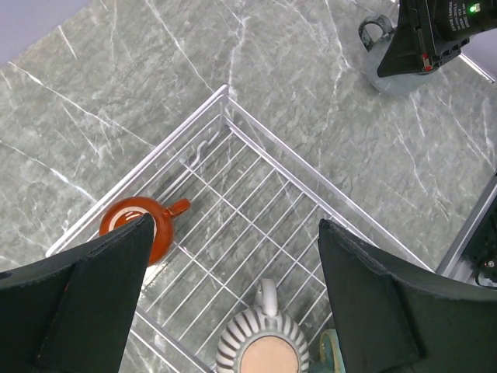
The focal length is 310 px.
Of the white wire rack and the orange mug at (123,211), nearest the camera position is the orange mug.
